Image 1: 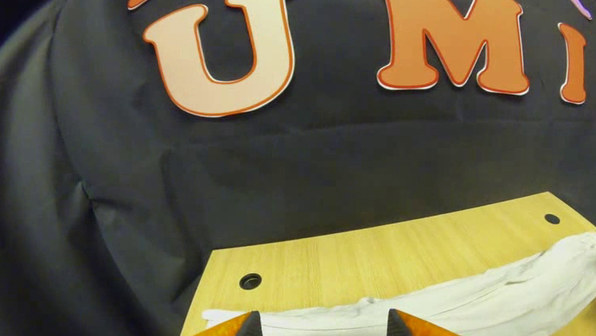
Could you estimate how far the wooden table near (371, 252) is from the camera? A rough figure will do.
55cm
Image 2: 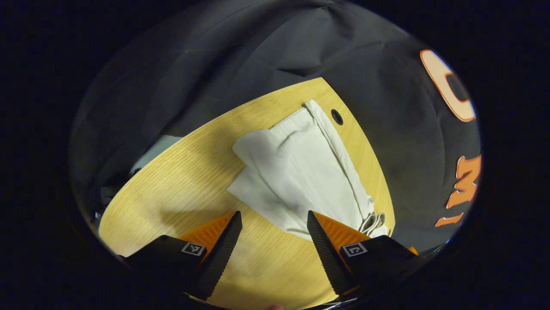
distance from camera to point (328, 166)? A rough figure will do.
28cm
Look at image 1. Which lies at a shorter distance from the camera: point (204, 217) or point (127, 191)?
point (127, 191)
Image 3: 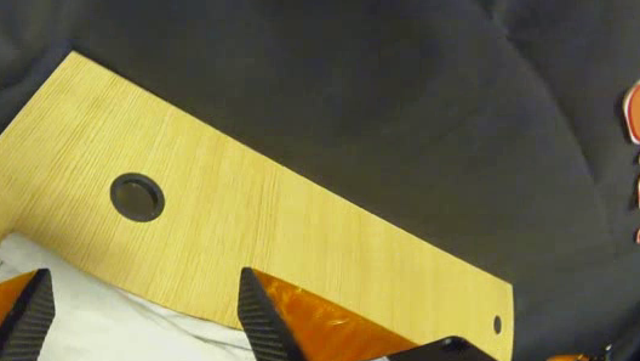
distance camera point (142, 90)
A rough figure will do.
38cm
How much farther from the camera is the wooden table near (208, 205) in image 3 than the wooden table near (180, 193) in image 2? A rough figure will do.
24cm
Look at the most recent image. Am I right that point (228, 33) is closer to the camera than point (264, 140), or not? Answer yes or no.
yes
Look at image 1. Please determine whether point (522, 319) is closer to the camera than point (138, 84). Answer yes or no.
yes
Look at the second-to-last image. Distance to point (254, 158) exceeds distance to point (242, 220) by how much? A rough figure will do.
3cm
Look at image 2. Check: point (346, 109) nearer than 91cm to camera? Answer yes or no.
yes
